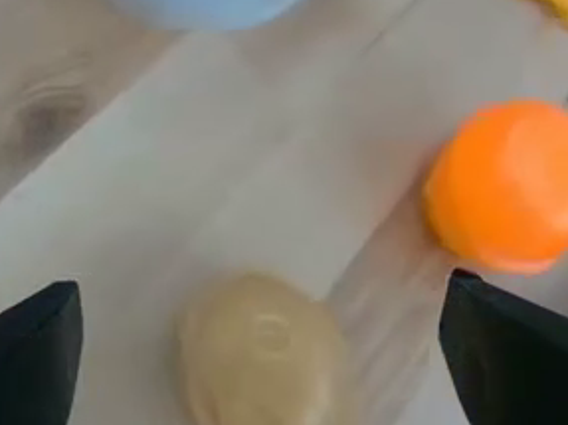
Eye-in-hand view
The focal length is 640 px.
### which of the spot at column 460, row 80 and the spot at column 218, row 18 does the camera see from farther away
the spot at column 460, row 80

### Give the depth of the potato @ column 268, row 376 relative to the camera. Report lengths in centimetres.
15.5cm

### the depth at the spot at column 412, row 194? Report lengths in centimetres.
22.8cm

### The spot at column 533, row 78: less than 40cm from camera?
yes

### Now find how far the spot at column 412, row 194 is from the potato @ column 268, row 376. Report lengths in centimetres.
9.8cm

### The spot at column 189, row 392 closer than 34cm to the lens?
yes

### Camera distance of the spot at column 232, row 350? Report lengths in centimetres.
15.4cm

